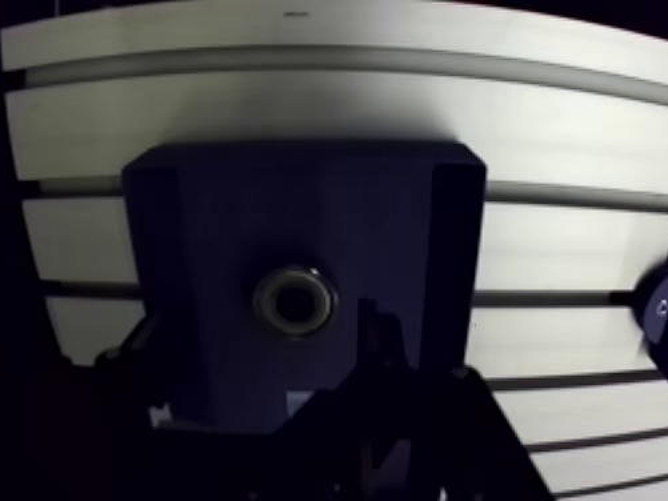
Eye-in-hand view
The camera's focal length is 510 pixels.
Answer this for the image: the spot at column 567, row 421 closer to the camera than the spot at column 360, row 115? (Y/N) N
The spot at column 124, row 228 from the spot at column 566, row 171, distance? That's roughly 18.8 centimeters.
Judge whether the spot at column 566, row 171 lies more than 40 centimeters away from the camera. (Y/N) N
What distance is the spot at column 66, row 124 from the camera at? Around 18.9 centimeters.
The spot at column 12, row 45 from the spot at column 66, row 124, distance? I get 4.5 centimeters.
